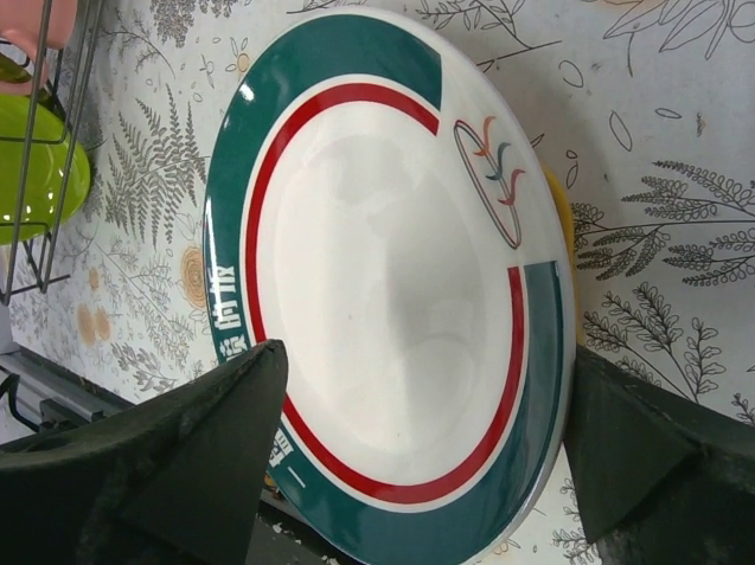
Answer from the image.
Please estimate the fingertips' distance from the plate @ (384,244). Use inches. 2.4 inches.
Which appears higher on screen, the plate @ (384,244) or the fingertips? The plate @ (384,244).
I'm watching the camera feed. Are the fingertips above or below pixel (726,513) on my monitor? Above.
